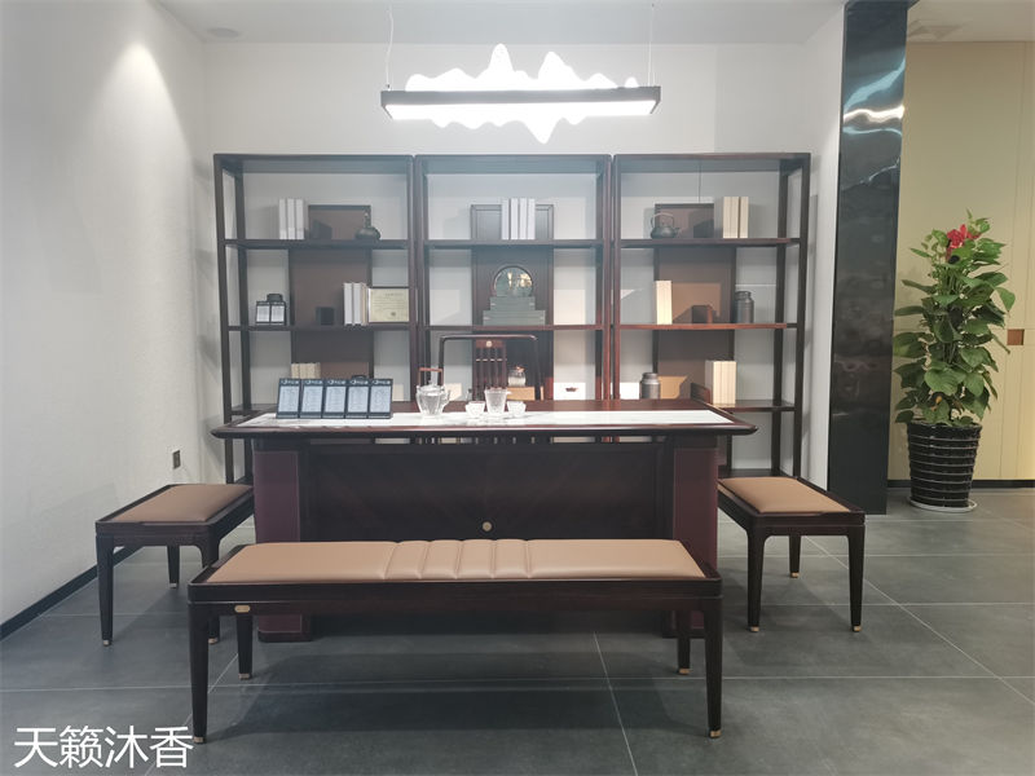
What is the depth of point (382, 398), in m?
2.831
